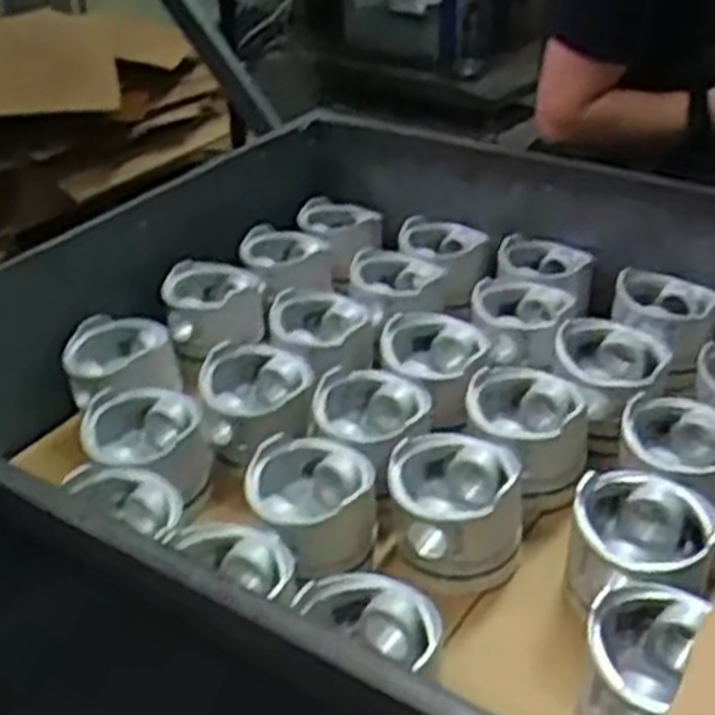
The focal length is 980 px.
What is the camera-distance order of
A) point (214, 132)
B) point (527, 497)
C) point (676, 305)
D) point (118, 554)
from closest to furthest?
point (118, 554)
point (527, 497)
point (676, 305)
point (214, 132)

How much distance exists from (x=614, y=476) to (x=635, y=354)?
0.232m

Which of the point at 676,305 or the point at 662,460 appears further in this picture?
the point at 676,305

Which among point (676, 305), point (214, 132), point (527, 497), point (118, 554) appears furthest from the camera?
point (214, 132)

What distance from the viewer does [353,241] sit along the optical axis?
114.1 cm

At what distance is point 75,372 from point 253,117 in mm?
529

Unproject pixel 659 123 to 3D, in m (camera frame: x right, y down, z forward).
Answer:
(0.342, -0.266, 1.118)

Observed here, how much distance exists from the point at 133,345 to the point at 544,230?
533 mm

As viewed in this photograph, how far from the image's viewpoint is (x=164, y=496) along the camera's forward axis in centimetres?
79.9

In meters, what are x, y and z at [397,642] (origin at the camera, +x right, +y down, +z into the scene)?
(0.029, 0.204, 0.708)

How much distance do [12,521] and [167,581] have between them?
157mm

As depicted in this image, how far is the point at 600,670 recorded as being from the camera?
25.52 inches

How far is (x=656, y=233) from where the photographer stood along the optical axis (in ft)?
3.547

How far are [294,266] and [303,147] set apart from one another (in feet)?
0.555

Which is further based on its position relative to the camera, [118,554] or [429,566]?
[429,566]

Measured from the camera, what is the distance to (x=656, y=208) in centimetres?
105.0

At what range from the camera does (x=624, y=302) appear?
104.4 centimetres

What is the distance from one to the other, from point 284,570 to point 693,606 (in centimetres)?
28.9

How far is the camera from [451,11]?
9.190ft

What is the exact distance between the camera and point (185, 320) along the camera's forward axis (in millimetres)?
1040

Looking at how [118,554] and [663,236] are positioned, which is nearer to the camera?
[118,554]

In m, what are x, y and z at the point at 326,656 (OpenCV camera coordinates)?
(-0.017, 0.161, 0.534)

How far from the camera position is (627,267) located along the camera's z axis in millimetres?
1037
